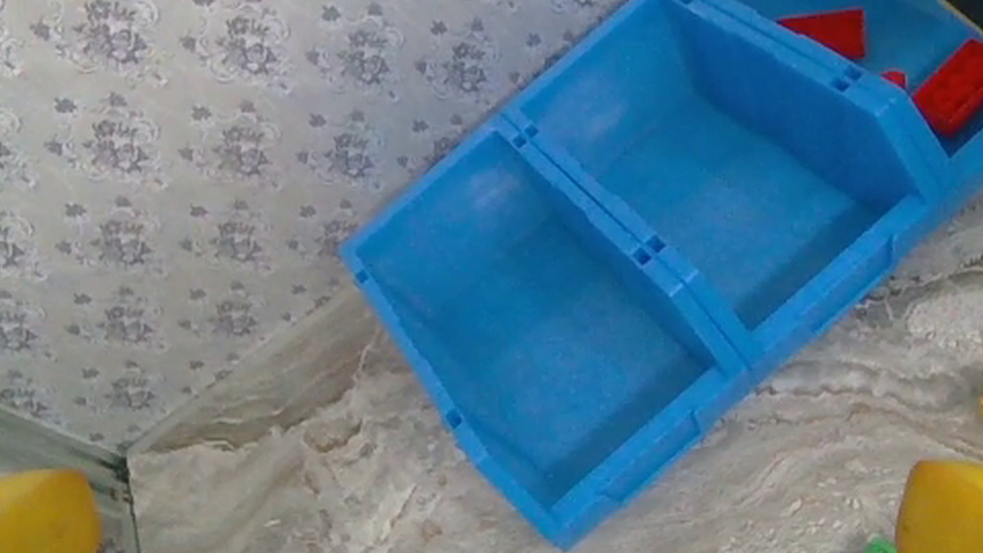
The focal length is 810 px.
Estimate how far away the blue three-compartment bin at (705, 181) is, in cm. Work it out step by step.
Real span: about 25.1 cm
Edge pixels: (613, 15), (859, 298)
Apparent span = sqrt((859 - 613)^2 + (298 - 15)^2) = 375 px
Distance = focal length * real span / apparent span = 810 * 25.1 / 375 = 54.2 cm
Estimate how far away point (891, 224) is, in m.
0.466
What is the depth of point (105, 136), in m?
0.552
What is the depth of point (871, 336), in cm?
49.0
